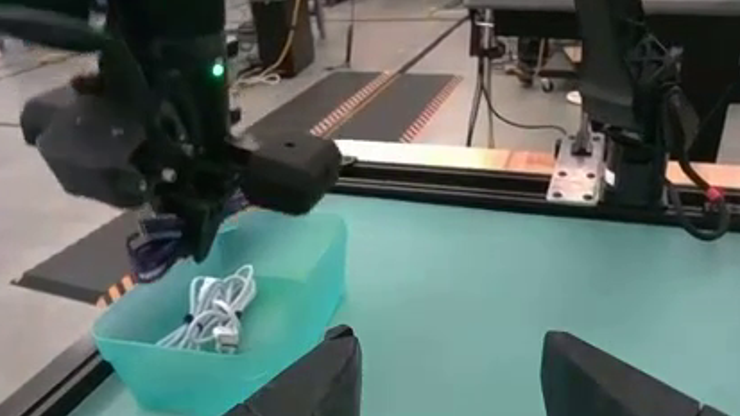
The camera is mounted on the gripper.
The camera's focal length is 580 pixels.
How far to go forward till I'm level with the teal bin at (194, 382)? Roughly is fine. 22 cm.
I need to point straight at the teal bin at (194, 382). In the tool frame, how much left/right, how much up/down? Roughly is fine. Move 14 cm left and 15 cm down.
